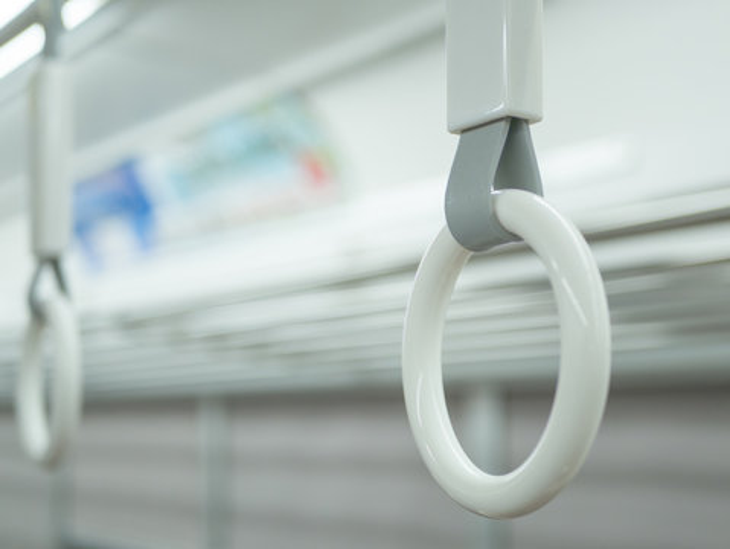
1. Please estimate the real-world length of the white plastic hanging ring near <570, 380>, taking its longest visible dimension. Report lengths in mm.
116 mm
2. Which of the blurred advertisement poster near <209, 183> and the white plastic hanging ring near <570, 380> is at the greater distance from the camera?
the blurred advertisement poster
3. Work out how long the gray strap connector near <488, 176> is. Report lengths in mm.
51 mm
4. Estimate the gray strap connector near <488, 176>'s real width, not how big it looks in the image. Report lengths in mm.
35 mm
